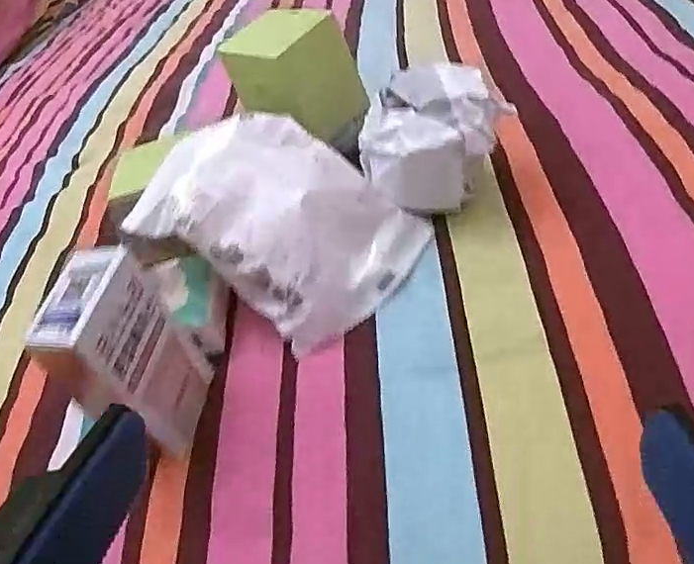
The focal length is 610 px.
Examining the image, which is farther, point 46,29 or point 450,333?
point 46,29

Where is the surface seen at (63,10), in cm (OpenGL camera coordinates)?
(-49.6, 45.2, -88.6)

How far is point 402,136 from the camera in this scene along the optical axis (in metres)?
0.270

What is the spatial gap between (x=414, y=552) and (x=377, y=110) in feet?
0.654

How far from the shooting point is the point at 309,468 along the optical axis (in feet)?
0.730

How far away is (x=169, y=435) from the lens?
23.1cm

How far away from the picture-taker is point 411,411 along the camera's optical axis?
0.752 feet

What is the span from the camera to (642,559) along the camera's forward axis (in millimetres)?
164

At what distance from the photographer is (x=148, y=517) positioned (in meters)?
0.222

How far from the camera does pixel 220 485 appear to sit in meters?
0.226

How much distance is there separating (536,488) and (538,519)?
1.2cm

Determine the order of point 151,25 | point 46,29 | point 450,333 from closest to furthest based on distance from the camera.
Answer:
point 450,333 → point 151,25 → point 46,29

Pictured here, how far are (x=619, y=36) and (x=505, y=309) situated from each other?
28.2cm

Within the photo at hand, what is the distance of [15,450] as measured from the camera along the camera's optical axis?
261 millimetres

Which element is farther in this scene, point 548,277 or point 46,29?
point 46,29

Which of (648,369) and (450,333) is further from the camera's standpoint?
(450,333)

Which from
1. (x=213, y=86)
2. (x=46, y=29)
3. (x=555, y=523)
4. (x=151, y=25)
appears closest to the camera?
(x=555, y=523)

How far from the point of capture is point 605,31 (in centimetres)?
41.0

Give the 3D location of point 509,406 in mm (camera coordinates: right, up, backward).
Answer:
(60, -47, -219)

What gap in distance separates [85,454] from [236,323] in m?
0.195

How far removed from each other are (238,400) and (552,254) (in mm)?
153

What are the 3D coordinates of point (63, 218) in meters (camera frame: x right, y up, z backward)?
(-0.204, 0.042, -0.401)

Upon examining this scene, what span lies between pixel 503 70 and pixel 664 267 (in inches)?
8.38
